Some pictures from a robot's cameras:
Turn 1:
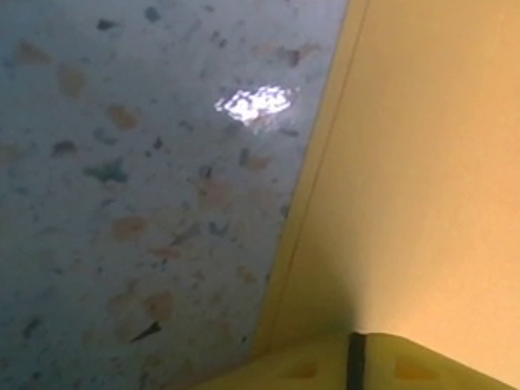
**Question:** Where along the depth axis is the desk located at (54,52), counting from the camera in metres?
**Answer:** Roughly 0.05 m

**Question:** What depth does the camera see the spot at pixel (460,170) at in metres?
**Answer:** Roughly 0.09 m

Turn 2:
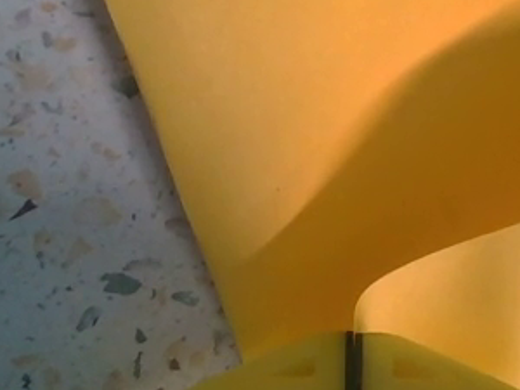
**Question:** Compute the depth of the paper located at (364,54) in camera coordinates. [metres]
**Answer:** Roughly 0.10 m

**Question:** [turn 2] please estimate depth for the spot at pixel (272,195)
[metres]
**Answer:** Roughly 0.10 m

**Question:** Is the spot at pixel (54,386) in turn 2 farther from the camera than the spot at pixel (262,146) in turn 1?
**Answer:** Yes

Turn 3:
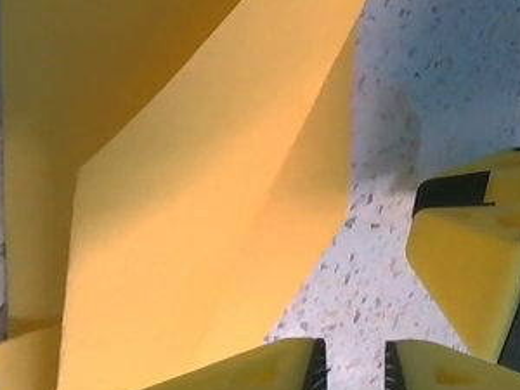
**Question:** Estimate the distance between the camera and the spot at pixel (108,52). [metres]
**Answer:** Roughly 0.14 m

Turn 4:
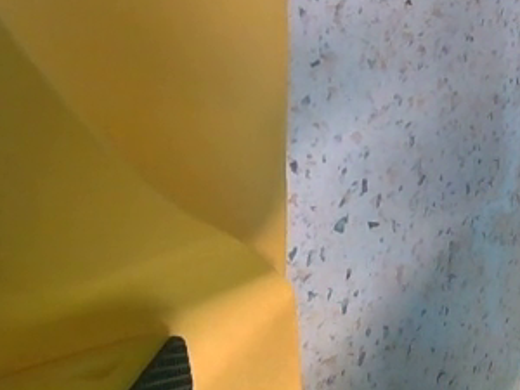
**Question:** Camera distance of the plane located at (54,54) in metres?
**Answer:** Roughly 0.08 m

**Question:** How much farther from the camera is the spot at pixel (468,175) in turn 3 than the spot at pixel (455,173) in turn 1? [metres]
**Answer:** 0.11 m

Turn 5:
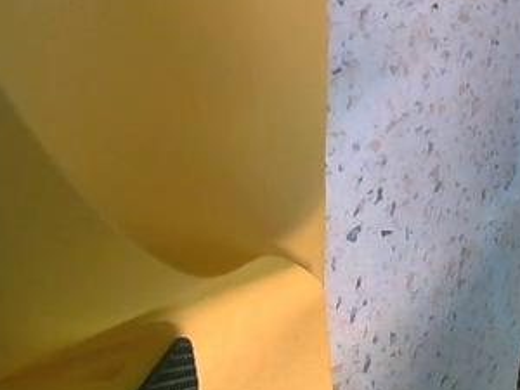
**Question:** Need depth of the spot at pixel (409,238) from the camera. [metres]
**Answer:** Roughly 0.15 m

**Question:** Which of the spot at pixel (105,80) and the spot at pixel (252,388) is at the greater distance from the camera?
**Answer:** The spot at pixel (252,388)

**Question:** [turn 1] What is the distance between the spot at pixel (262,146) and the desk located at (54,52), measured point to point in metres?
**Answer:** Roughly 0.02 m

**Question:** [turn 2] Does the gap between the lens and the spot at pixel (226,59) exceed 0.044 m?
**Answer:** Yes

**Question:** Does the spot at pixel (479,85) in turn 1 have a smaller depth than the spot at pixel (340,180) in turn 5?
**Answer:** Yes

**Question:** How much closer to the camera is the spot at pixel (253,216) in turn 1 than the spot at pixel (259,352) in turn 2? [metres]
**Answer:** 0.03 m

